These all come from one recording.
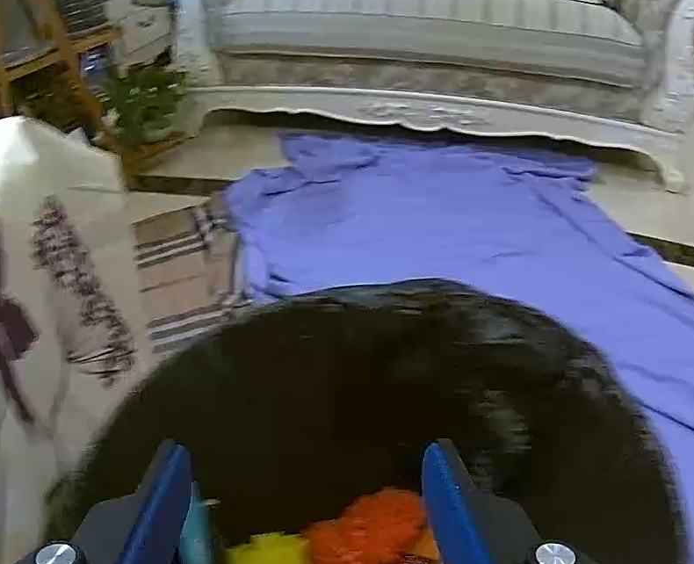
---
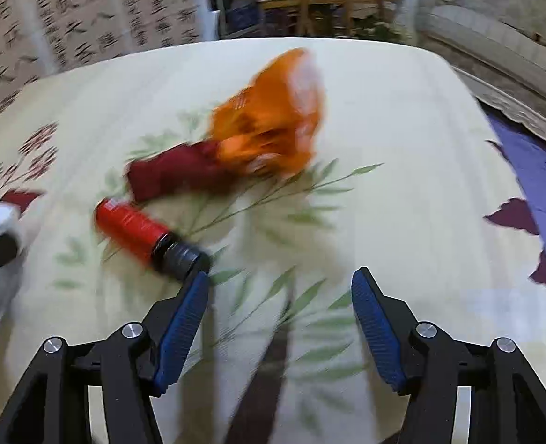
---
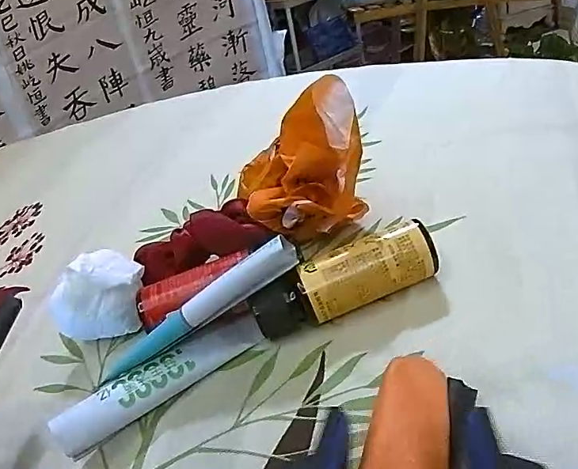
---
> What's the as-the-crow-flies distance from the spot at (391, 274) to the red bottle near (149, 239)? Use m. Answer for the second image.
0.114
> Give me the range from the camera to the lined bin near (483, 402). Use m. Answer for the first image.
0.290
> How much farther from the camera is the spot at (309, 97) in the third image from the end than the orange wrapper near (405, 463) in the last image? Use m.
1.507
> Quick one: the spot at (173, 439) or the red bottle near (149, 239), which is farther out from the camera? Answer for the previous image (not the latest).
red bottle near (149, 239)
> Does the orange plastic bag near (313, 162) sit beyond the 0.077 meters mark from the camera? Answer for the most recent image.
yes
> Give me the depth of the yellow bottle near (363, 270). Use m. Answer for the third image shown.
0.175
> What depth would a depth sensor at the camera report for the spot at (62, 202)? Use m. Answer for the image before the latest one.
0.174
